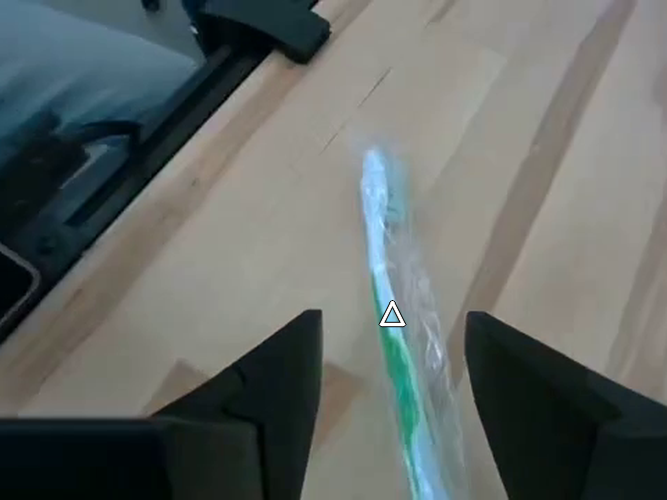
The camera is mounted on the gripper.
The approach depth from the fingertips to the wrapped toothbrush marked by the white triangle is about 4.6 cm.
